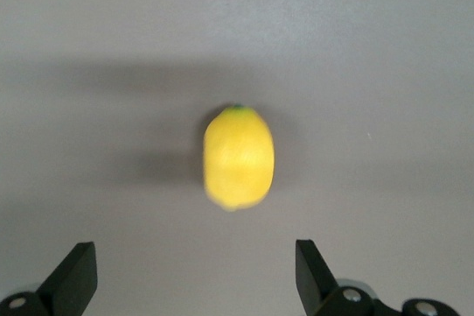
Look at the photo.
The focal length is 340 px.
1. Next target the lemon at (238, 138): what gripper-frame move gets the fingertips there (centimetres)?
The move is 2.8 cm to the right, 3.4 cm up and 11.2 cm forward.
